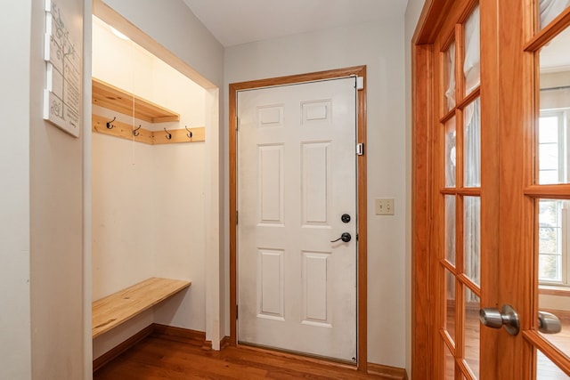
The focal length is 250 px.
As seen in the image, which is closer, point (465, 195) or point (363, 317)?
point (465, 195)

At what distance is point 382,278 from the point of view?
1.72 meters

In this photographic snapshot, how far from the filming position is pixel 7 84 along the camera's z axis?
2.45 ft

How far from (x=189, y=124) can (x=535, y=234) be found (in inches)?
88.6

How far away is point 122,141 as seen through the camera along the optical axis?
1.99 metres

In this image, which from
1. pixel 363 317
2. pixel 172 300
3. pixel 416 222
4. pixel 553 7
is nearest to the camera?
pixel 553 7

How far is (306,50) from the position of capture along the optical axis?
1.89 metres

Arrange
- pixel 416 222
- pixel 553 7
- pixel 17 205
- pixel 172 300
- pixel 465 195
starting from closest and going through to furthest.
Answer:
pixel 553 7, pixel 17 205, pixel 465 195, pixel 416 222, pixel 172 300

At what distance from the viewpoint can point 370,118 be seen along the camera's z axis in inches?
68.9

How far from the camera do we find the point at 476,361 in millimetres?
872

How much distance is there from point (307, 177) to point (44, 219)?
1.44 m

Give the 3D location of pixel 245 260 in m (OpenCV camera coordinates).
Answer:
(-0.32, 0.57, 2.04)

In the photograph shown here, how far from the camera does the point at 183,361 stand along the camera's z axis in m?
1.87

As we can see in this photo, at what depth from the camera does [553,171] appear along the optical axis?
1.81 ft

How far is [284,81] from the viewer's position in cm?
192

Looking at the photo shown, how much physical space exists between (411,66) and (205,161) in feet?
5.30

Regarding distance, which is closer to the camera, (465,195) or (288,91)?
(465,195)

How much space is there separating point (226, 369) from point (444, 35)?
2.39 meters

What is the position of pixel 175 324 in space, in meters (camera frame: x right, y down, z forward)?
(-0.98, 1.19, 2.22)

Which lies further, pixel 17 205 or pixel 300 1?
pixel 300 1

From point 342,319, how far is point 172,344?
4.69 ft

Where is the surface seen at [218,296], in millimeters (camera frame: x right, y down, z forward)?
(-527, 849, 1988)

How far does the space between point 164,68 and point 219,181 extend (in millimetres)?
1186
